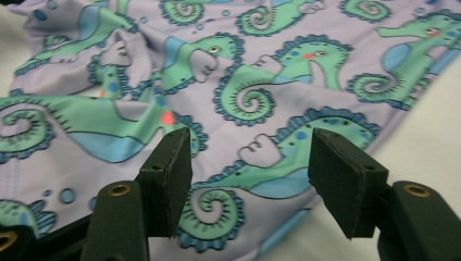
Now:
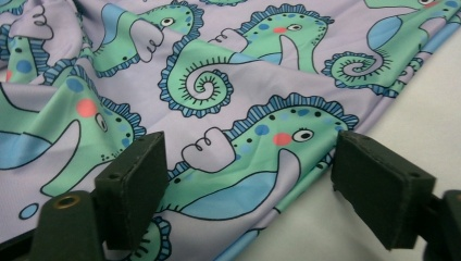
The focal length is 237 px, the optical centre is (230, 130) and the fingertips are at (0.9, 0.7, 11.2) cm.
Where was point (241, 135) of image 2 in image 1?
[284, 140]
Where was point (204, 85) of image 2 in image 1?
[251, 101]
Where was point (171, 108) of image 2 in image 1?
[225, 119]
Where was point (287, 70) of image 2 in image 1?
[319, 88]
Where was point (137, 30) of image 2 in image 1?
[195, 58]
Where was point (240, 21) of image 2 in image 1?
[274, 48]
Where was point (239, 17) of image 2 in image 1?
[273, 46]
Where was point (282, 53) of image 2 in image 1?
[311, 75]
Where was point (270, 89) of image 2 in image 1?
[305, 104]
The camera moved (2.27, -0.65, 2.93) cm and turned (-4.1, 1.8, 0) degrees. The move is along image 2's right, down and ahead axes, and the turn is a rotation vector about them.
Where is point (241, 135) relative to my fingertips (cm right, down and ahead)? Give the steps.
Match in image 1: (284, 140)
Lens distortion: small
Corrected for the turn = (284, 140) rotated by (4.1, -1.8, 0) degrees = (276, 123)
Shift in x = 276 - 241 = 35 px
Pixels from centre = 276 - 230 = 46 px
Depth = (focal length * move right - pixels from centre * move ahead) / shift = (237 * 2.27 - 46 * 2.93) / 35 = (537.99 - 134.78) / 35 = 403.21 / 35 = 11.5 cm
Right of the camera = (x - centre x) * depth / focal length = (241 - 230) * 11.5 / 237 = 0.5 cm
Down from the camera = (y - centre y) * depth / focal length = (135 - 130) * 11.5 / 237 = 0.2 cm
From the fingertips = (right, down, depth) - fingertips = (0.5, 0.2, 11.5) - (0.9, 0.7, 11.2) = (-0.4, -0.5, 0.3) cm
Would the fingertips close on that exact spot? yes
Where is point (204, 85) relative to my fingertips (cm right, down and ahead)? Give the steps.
Match in image 1: (251, 101)
Lens distortion: small
Corrected for the turn = (251, 101) rotated by (4.1, -1.8, 0) degrees = (244, 84)
Shift in x = 244 - 204 = 40 px
Pixels from centre = 244 - 230 = 14 px
Depth = (focal length * move right - pixels from centre * move ahead) / shift = (237 * 2.27 - 14 * 2.93) / 40 = (537.99 - 41.02) / 40 = 496.97 / 40 = 12.4 cm
Right of the camera = (x - centre x) * depth / focal length = (204 - 230) * 12.4 / 237 = -1.4 cm
Down from the camera = (y - centre y) * depth / focal length = (85 - 130) * 12.4 / 237 = -2.4 cm
From the fingertips = (right, down, depth) - fingertips = (-1.4, -2.4, 12.4) - (0.9, 0.7, 11.2) = (-2.3, -3.1, 1.2) cm
Would the fingertips close on that exact spot? no
